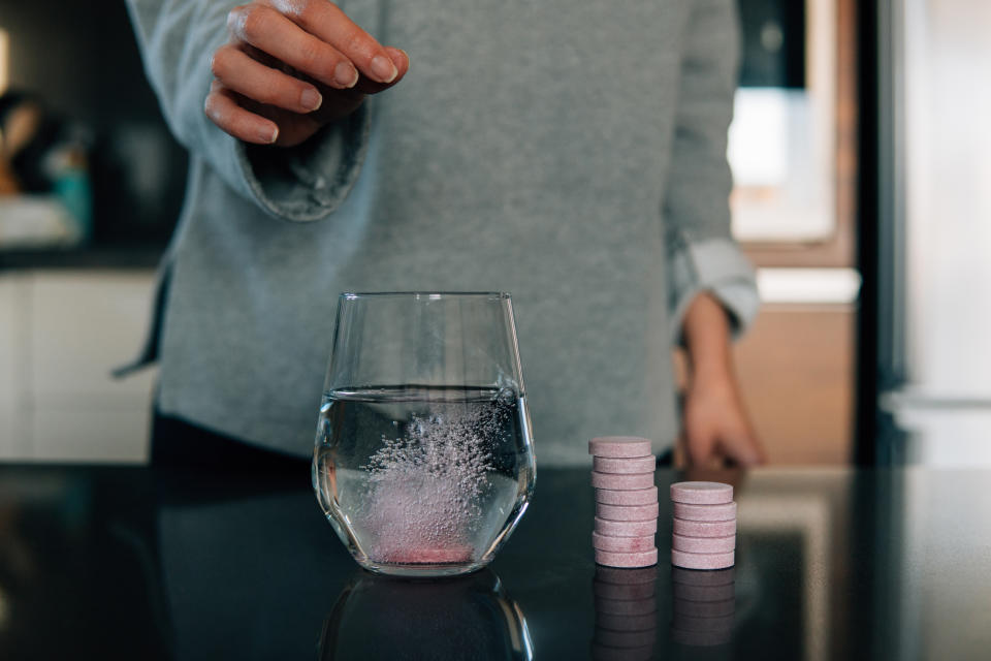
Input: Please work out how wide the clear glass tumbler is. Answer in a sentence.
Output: The breadth of the clear glass tumbler is about 3.2 inches.
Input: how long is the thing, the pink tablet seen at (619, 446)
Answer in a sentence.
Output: Measured along its longest side, the pink tablet seen at (619, 446) is about 1.0 inches.
